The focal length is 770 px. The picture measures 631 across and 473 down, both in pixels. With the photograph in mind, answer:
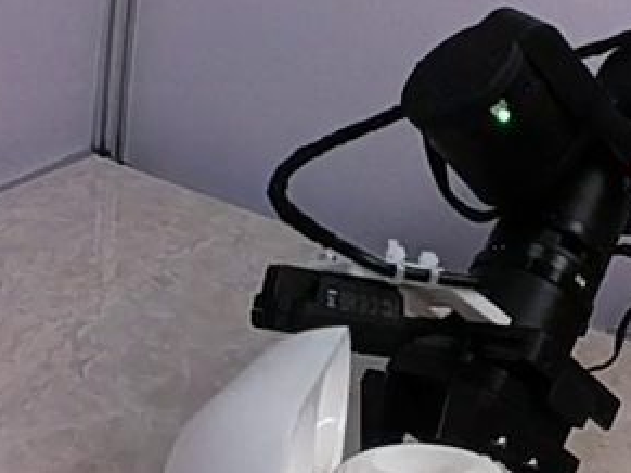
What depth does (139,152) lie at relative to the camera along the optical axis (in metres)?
0.952

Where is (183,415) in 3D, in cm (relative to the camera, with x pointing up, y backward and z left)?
(-12.0, -50.5, 9.0)

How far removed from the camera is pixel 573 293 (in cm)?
31.2

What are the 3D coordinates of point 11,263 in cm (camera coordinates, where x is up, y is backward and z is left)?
(-2.4, -64.2, 26.8)

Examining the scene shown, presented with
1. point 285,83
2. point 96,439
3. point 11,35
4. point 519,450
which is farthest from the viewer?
point 285,83

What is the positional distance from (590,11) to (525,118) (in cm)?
43.2

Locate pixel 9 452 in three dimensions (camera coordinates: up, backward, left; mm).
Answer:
(-133, -442, 193)

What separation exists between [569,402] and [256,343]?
341 mm

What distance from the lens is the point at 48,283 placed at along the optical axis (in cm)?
62.5

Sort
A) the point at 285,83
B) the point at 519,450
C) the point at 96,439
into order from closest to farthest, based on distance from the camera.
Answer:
1. the point at 519,450
2. the point at 96,439
3. the point at 285,83

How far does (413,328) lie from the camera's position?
0.944 ft

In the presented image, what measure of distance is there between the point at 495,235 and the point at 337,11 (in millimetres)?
500

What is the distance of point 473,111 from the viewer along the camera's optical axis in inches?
11.55

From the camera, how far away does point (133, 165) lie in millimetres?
962

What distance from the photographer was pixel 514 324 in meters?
0.291

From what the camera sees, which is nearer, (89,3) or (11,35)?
(11,35)

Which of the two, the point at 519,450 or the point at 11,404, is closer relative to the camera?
the point at 519,450

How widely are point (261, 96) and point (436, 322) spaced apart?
0.595 m

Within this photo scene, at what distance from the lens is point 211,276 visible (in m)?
0.677

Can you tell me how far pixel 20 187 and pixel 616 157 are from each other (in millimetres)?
638

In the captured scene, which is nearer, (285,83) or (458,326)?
(458,326)

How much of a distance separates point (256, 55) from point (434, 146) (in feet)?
1.815

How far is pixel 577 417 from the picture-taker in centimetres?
28.9
